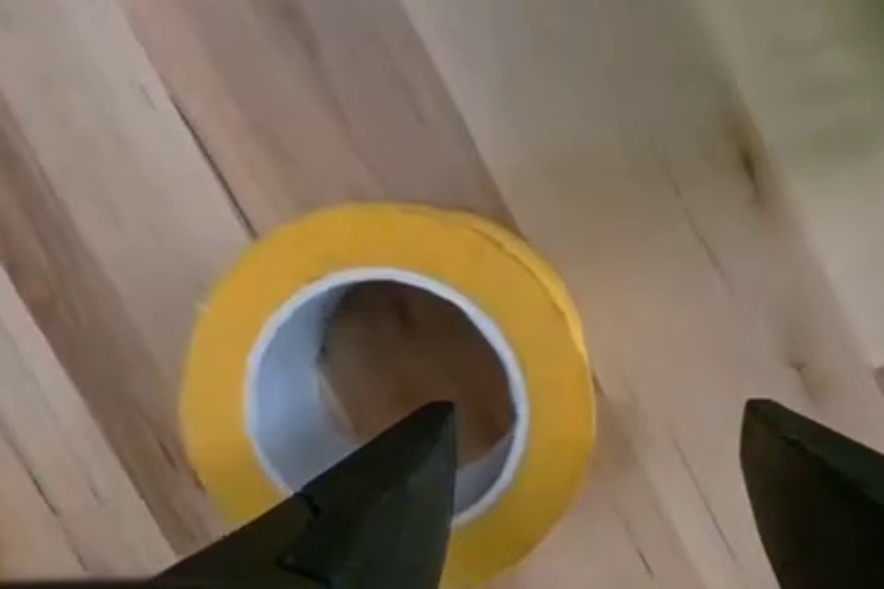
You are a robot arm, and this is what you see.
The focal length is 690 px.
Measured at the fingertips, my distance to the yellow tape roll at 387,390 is forty-three millimetres.
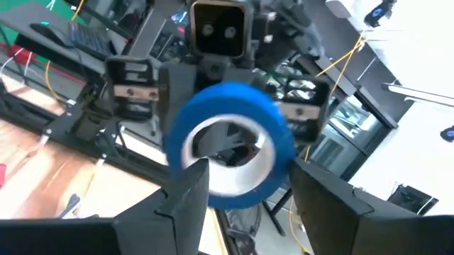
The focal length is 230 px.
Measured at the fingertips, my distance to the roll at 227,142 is forty-three millimetres.
